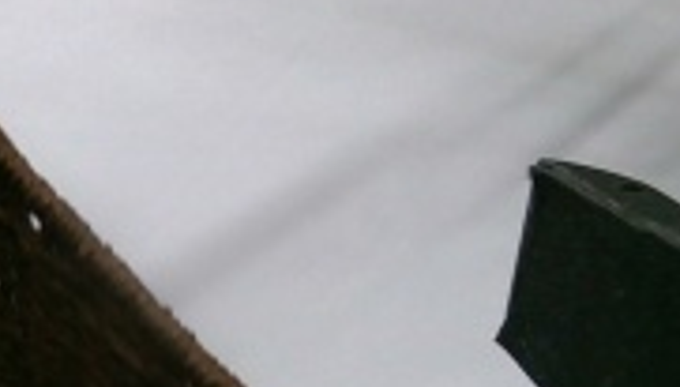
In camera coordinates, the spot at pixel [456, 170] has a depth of 41 cm.
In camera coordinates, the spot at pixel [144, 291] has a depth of 17 cm.
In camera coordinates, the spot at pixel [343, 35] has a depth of 46 cm.
